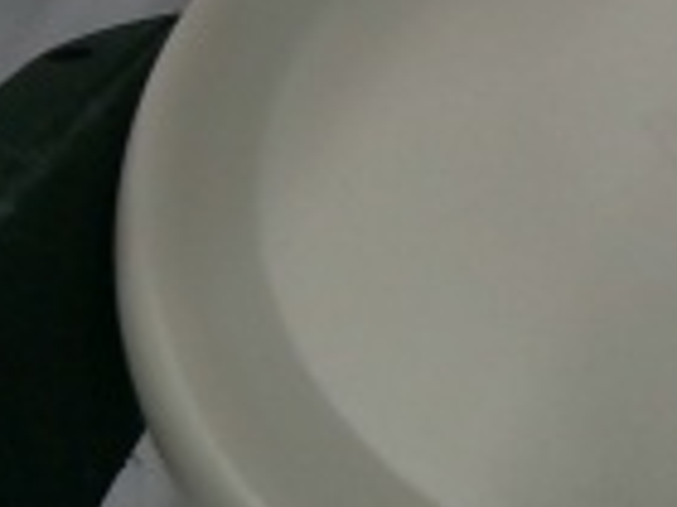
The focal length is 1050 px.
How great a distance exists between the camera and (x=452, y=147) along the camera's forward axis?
0.075m

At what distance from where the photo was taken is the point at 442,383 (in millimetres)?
68

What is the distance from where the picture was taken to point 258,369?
70 millimetres

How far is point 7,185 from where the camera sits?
0.075m

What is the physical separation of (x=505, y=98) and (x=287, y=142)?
16 mm

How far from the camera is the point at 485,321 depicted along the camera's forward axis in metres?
0.069

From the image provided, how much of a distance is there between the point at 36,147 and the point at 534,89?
3.5cm

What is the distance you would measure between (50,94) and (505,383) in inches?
1.62

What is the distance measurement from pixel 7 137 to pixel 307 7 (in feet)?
0.074

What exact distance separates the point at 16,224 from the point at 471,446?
3.3cm

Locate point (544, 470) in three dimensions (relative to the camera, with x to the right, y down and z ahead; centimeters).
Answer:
(1.3, 1.3, 6.4)

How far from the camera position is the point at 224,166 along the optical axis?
7.7cm

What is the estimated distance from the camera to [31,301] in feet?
0.251

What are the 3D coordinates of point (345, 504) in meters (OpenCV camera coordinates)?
(0.001, 0.015, 0.065)

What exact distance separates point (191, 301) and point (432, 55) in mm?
25

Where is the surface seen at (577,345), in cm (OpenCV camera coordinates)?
(1.5, 0.6, 6.7)

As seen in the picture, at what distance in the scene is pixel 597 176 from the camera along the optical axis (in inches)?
2.83

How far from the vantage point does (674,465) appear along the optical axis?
0.204 ft
